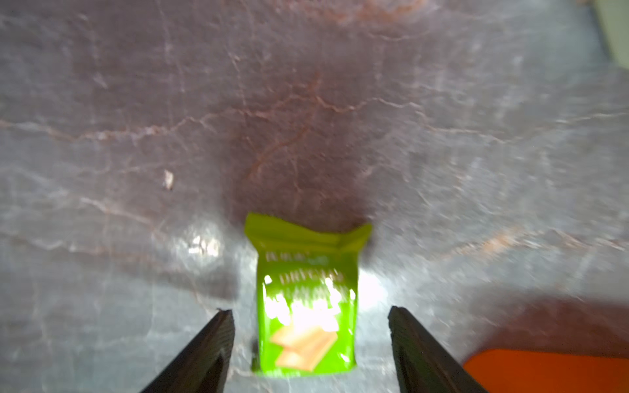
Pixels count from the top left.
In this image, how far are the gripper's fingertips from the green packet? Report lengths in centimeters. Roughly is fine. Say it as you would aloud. Two centimetres.
